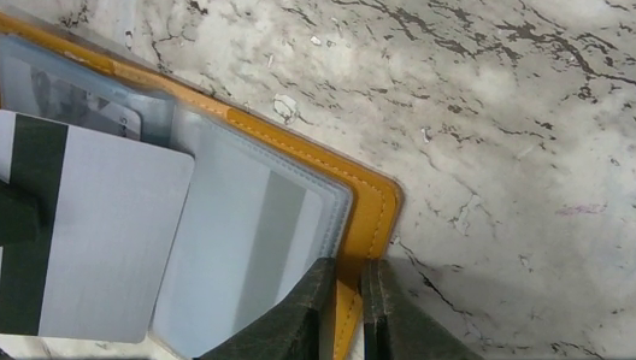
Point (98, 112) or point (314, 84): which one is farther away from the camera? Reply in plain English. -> Probably point (98, 112).
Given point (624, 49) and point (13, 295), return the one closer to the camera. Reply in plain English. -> Point (624, 49) is closer to the camera.
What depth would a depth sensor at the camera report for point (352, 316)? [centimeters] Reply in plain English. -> The depth is 15.3 cm.
